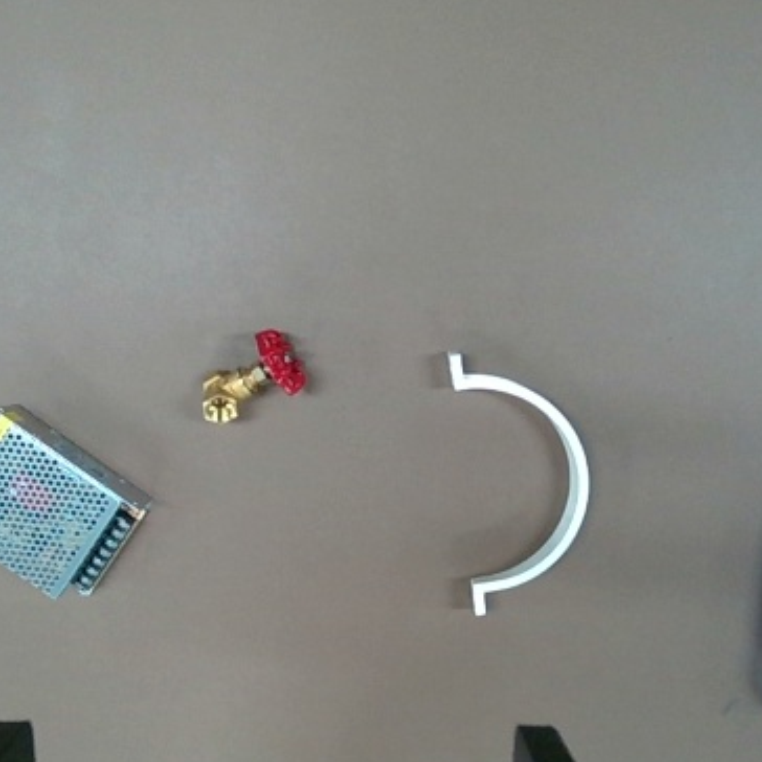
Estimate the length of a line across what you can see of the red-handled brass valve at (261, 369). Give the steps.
True size ≈ 7.4 cm
Edge pixels: (203, 394), (294, 356)
Size in pixels = sqrt((294 - 203)^2 + (394 - 356)^2) = 99 px
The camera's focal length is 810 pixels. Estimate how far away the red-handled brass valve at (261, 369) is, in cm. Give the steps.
Depth = focal length * true size / size in pixels = 810 * 7.4 / 99 = 60.5 cm
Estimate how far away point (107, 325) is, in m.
0.612
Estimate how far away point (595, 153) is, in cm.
57.1
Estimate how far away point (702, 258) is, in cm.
58.0
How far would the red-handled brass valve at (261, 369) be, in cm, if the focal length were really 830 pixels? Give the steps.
Depth = focal length * true size / size in pixels = 830 * 7.4 / 99 = 62.0 cm
